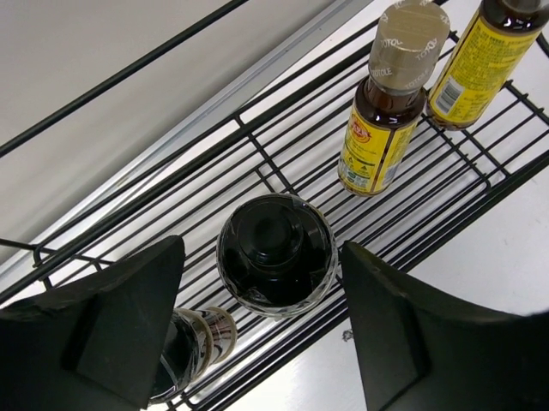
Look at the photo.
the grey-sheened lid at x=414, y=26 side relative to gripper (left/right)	Right
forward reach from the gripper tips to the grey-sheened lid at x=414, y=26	6.1 centimetres
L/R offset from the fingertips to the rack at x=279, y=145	Right by 1.0 centimetres
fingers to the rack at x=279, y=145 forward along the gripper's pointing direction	26.7 centimetres
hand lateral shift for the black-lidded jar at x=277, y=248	Right by 0.7 centimetres
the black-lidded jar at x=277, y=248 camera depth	16.0 centimetres
